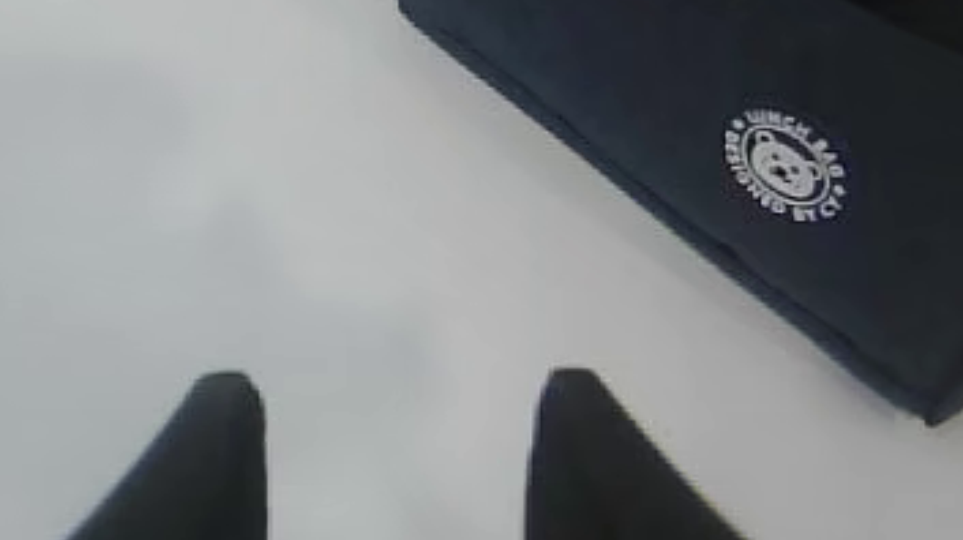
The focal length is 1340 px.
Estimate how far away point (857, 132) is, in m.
0.307
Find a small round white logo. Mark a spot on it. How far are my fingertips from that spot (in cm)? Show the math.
Where the fingertips would meet: pixel (401, 509), depth ≈ 12.0 cm
Small round white logo: pixel (787, 165), depth ≈ 32.9 cm
Ahead = object depth − fingertip depth = 32.9 − 12.0 = 20.9 cm
Right of the fingertips ≈ 9.9 cm
Down from the fingertips ≈ -2.3 cm
Total distance = √(ahead² + right² + down²) = √(20.9² + 9.9² + (-2.3)²) = 23.2 cm
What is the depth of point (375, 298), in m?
0.362
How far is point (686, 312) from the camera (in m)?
0.362
